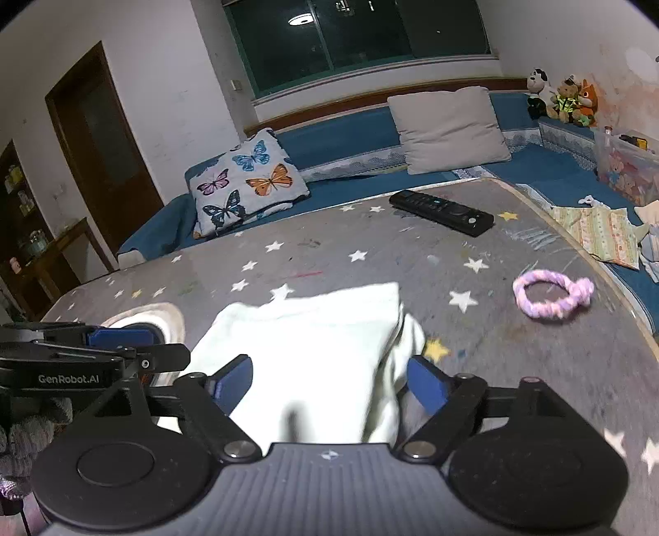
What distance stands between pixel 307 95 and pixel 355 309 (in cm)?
238.7

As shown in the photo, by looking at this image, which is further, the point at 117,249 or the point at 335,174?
the point at 117,249

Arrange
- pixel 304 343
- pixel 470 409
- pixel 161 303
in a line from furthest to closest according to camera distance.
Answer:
pixel 161 303 → pixel 304 343 → pixel 470 409

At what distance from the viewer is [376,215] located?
44.0 cm

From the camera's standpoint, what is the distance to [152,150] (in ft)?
6.012

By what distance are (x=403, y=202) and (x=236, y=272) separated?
0.258 metres

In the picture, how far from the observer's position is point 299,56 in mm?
2007

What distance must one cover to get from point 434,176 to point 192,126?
159.9 centimetres

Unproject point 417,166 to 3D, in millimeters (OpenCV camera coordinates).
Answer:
(469, -630, 1494)

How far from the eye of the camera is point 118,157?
6.678ft

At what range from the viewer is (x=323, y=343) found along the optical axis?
218 mm

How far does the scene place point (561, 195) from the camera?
895 millimetres

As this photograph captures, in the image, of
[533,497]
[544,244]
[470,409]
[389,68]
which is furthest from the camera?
[389,68]

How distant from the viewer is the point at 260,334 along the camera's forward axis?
0.253 metres

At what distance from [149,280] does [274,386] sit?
1.438 feet

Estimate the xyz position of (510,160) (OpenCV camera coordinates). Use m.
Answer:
(0.970, -0.673, 1.337)

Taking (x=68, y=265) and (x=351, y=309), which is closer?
(x=351, y=309)

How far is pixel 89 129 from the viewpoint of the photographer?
6.103 feet

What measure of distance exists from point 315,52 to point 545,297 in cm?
262.6

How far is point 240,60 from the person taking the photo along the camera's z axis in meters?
1.984

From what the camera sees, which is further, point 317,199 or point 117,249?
point 117,249

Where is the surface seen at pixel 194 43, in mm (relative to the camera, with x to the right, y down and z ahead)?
(-888, -1584, 1389)

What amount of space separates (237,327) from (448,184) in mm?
394
